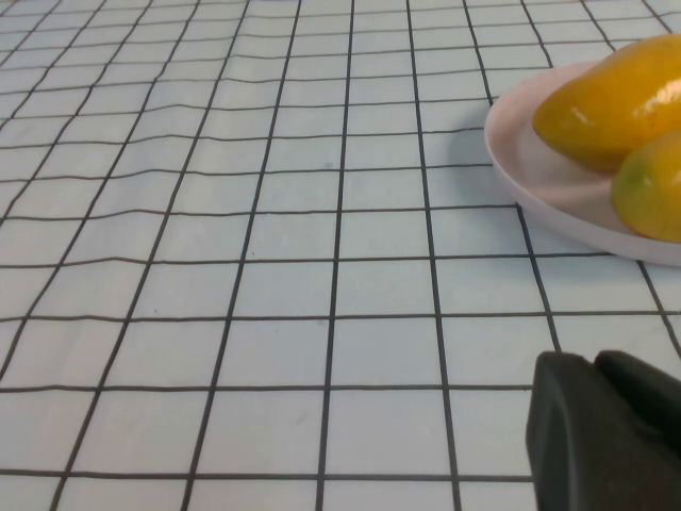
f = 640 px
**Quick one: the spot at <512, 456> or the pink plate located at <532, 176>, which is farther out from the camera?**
The farther one is the pink plate located at <532, 176>.

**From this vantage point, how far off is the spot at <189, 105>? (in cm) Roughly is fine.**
Its depth is about 46 cm.

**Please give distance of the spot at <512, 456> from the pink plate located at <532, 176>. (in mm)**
It's about 176 mm.

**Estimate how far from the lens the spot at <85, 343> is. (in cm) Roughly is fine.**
30 cm, roughly.

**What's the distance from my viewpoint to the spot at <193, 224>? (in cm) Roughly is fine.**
Estimated at 36 cm.

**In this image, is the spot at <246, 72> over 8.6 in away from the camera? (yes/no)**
yes

